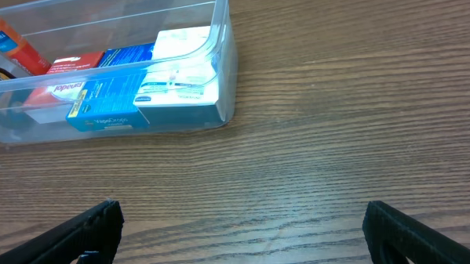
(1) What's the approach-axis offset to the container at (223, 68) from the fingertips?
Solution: 17.4 centimeters
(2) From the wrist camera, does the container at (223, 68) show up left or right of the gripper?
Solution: left
